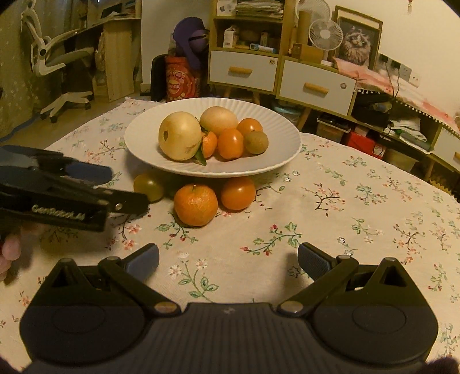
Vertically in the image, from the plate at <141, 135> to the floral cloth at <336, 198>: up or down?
down
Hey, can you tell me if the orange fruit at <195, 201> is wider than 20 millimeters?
yes
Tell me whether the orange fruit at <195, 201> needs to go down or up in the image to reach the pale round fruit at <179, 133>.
up
